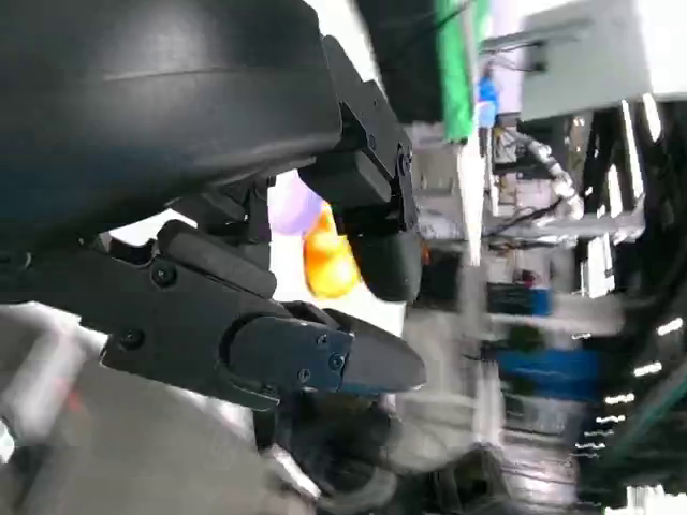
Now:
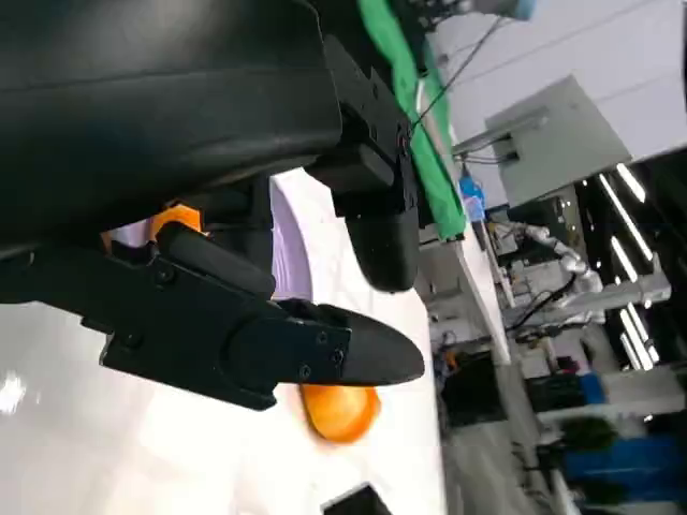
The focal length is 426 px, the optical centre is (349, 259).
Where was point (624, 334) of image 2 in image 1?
[586, 261]
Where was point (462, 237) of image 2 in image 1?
[465, 142]
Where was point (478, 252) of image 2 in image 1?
[476, 159]
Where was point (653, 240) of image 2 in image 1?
[648, 178]
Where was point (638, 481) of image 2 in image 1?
[555, 382]
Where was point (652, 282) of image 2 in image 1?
[629, 219]
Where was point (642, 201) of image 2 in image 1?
[655, 137]
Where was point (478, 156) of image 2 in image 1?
[505, 58]
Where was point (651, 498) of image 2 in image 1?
[560, 396]
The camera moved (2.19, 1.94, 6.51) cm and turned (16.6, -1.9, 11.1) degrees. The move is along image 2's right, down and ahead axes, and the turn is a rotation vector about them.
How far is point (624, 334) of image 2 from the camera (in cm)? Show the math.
In image 1: (586, 261)
Lens distortion: small
Without the rotation = (586, 261) rotated by (-16.6, 1.9, -11.1) degrees = (620, 338)
Disparity in x = 620 − 624 = -4 px, too small to triangulate
Depth by eye ≈ 422.1 cm
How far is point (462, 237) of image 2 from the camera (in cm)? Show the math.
In image 1: (465, 142)
Lens distortion: small
Without the rotation = (465, 142) rotated by (-16.6, 1.9, -11.1) degrees = (463, 246)
Disparity in y = 246 − 237 = 9 px, too small to triangulate
Depth by eye ≈ 107.3 cm
